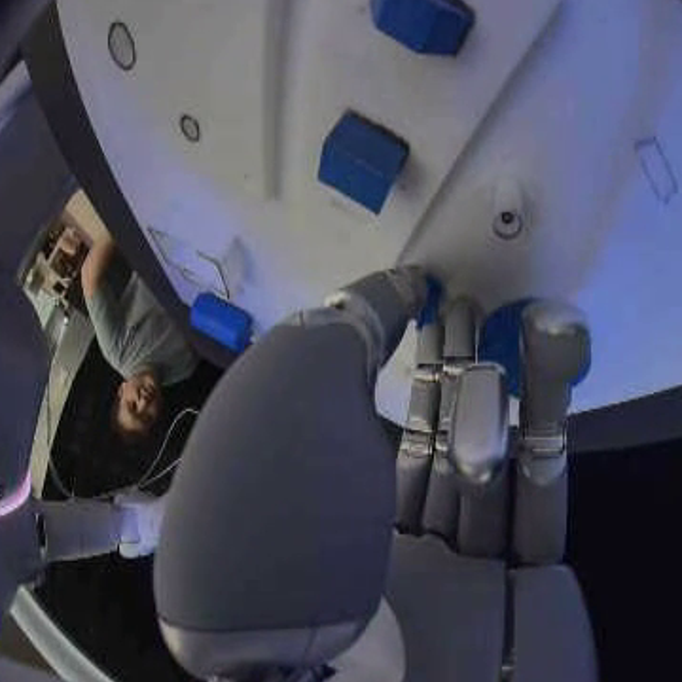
Prompt: Order the surface at (x=285, y=288) and the surface at (x=412, y=161) by distance to the camera: which is closest? Tell me briefly.
Response: Should be the surface at (x=412, y=161).

Prompt: what is distance of the spot at (x=508, y=220) to the camera
[centimeters] Tell me briefly.
Response: I'd estimate 6.5 cm.

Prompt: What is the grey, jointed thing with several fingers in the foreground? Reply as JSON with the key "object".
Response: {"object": "robot hand"}

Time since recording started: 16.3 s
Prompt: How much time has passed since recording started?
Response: 16.3 seconds have passed since recording started.

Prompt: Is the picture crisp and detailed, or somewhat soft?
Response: The picture is somewhat soft, with little fine detail.

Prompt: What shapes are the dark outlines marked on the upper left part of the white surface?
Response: They are rounded, like small circles or ovals.

Prompt: Estimate, in the real 3D scene, the distance from the surface at (x=340, y=279) to the spot at (x=508, y=220). [centimeters] Tell me briefly.
Response: Best guess: 9.6 cm.

Prompt: How far back from the lens is the surface at (x=292, y=186) in centimeters? Tell me briefly.
Response: I'd estimate 11.0 cm.

